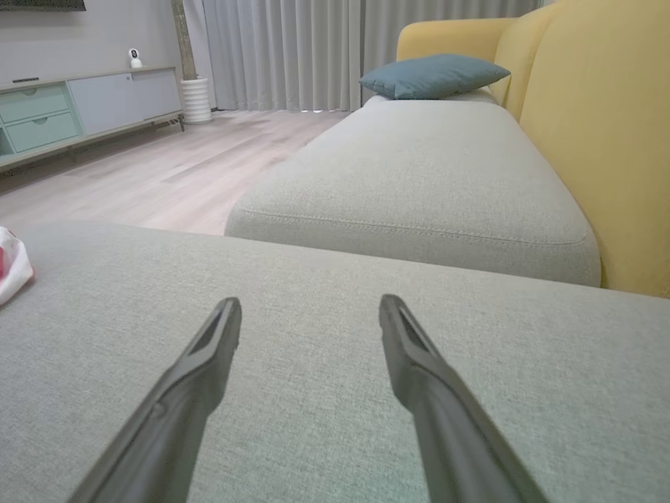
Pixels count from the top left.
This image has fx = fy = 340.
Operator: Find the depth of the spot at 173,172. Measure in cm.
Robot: The camera is 188.0 centimeters from the spot at 173,172.
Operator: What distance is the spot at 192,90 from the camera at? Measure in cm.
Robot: It's 303.8 centimeters away.
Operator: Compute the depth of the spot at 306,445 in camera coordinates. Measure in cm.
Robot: 15.7 centimeters, roughly.
